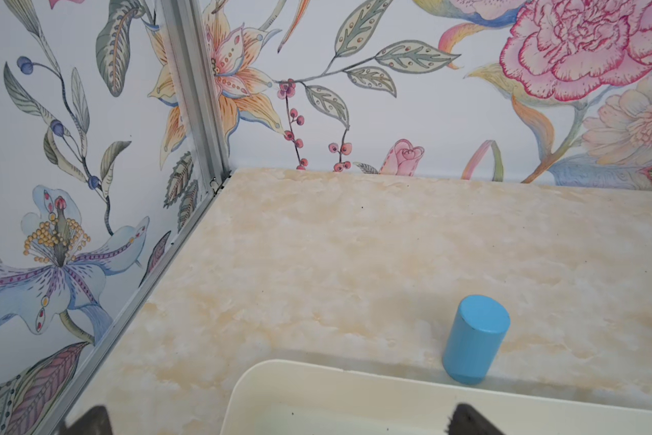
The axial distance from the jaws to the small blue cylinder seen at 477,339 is 0.103 m.
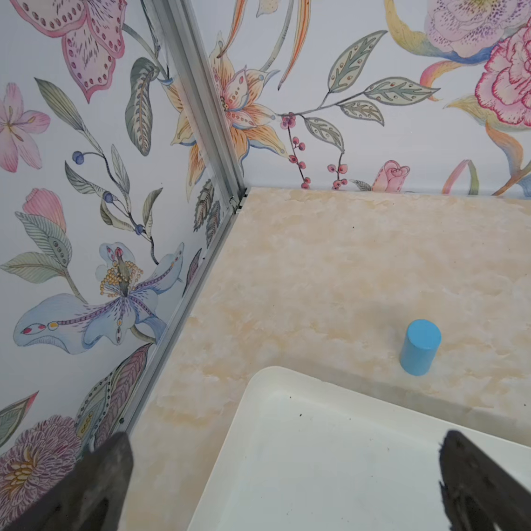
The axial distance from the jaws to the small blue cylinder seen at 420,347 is 0.161 m.
